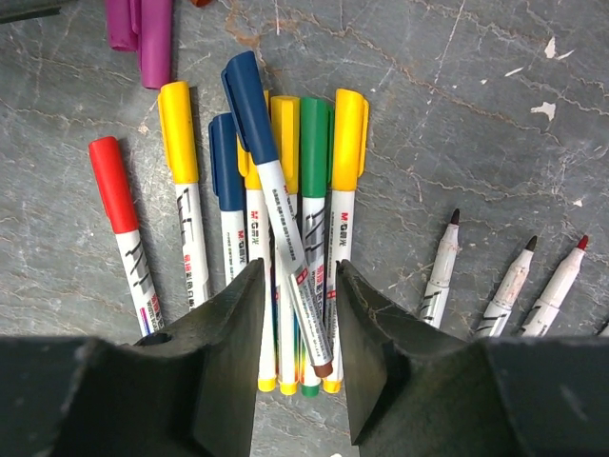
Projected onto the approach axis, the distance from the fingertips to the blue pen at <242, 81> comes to 5.0 centimetres.
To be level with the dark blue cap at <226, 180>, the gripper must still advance 3.6 centimetres.
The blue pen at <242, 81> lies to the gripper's left.
